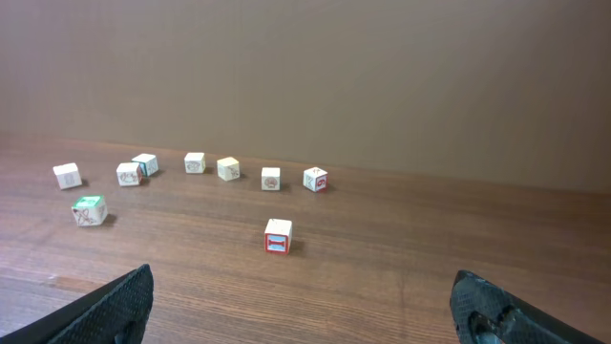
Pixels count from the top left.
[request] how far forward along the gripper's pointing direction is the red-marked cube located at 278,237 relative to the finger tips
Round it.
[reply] 24 centimeters.
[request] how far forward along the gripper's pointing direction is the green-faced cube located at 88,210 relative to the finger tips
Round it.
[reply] 27 centimeters.
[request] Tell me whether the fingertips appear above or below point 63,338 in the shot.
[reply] Above.
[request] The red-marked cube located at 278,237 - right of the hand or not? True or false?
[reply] False.
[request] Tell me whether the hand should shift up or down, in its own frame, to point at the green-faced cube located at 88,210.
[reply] Down.
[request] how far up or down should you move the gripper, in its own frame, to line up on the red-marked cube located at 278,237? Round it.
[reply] Down 16 centimeters.
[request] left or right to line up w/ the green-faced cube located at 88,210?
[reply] Left.
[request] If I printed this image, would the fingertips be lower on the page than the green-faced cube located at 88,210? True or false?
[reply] True.
